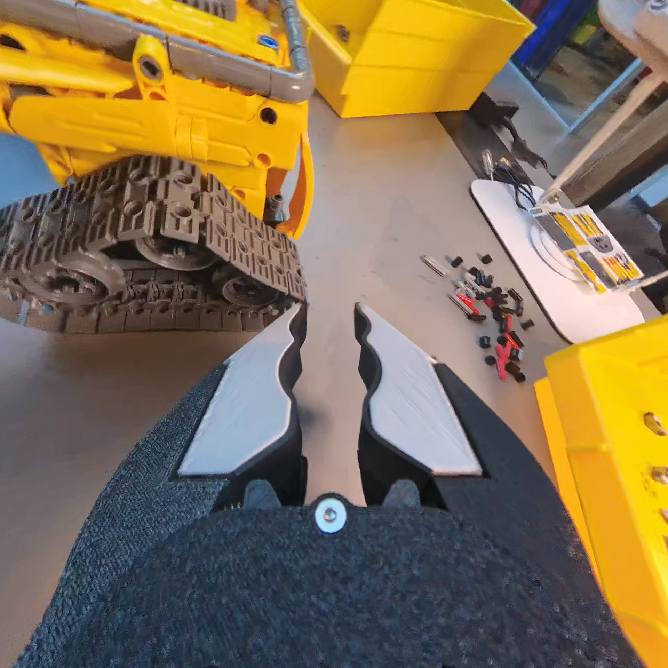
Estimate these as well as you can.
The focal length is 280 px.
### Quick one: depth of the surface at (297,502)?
Looks like 0.141 meters.

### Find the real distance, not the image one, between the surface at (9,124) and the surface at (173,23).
Approximately 0.057 meters.

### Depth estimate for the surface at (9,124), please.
Estimated at 0.084 meters.

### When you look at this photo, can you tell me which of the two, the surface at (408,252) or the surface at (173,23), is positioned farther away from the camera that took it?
the surface at (408,252)

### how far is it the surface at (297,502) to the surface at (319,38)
They're about 0.386 meters apart.

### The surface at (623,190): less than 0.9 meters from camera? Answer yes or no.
no

